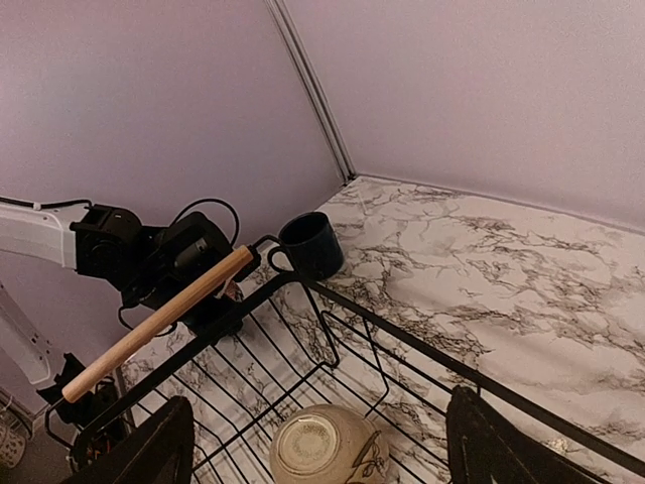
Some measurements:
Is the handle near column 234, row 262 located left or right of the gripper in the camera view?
left

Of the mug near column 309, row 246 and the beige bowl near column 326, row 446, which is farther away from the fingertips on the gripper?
the mug

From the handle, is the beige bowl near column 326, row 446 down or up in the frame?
down

